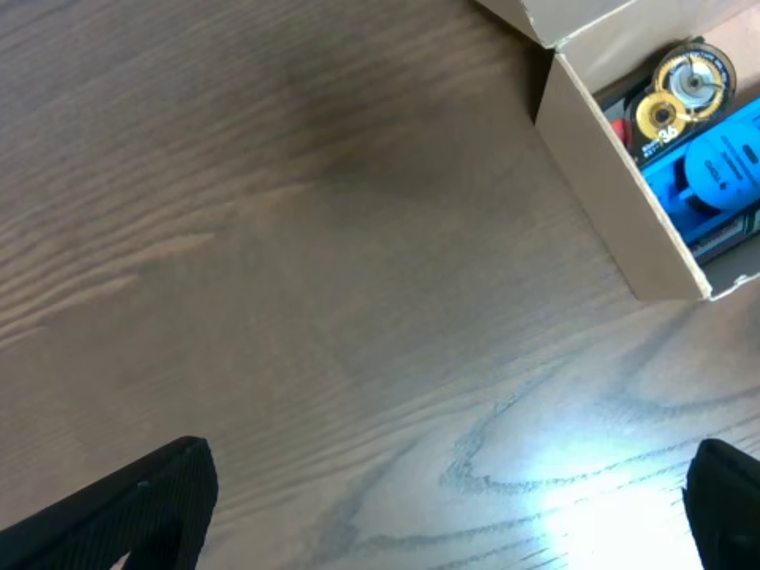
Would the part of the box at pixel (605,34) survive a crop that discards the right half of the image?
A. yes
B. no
B. no
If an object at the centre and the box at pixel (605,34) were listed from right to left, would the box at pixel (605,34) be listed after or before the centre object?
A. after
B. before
B. before
